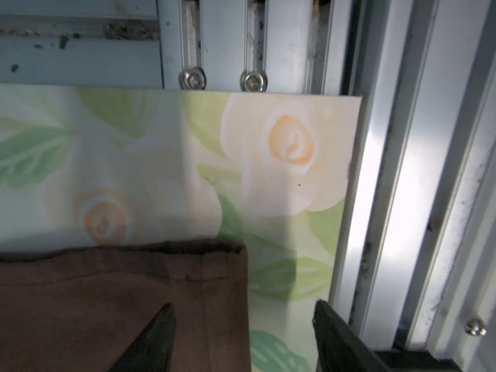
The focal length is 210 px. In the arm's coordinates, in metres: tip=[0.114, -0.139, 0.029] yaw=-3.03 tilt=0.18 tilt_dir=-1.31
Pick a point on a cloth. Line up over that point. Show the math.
Cloth: pixel (55, 312)
Where the gripper would land: (238, 285)
Offset right in the image ≈ -0.097 m
Offset up in the image ≈ -0.014 m
Image right, in the arm's axes = (cos(yaw), sin(yaw)) = (cos(-3.03), sin(-3.03)) = (-0.994, -0.111)
Image up, in the arm's axes = (-sin(yaw), cos(yaw)) = (0.111, -0.994)
Move = offset right × image right + offset up × image up = -0.097 × (-0.994, -0.111) + (-0.014) × (0.111, -0.994) = (0.095, 0.025) m
Goal = tip + move = (0.114, -0.139) + (0.095, 0.025) = (0.209, -0.114) m
Length of the move = √(0.095² + 0.025²) = 0.098 m
Lined up before the move (within 0.02 m)? 0.098 ≥ 0.02, so no
